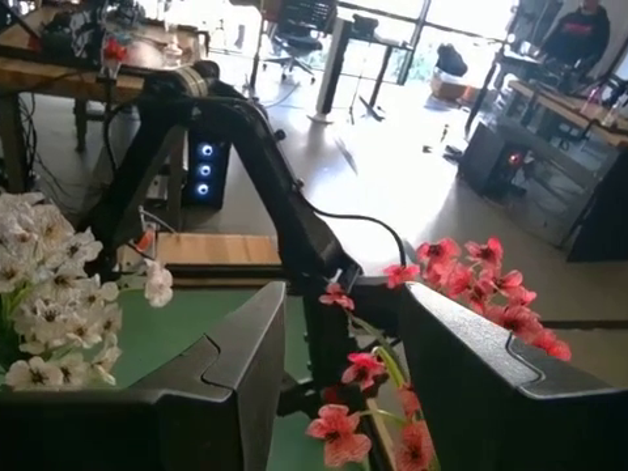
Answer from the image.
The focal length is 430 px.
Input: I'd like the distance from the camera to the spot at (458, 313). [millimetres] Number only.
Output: 85
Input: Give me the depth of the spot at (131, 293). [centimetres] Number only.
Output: 70.5
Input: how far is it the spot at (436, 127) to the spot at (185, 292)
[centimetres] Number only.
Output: 427.6
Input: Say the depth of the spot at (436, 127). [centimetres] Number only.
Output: 452.8
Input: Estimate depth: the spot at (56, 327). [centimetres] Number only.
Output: 31.0
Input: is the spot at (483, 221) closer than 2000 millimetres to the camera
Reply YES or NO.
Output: NO
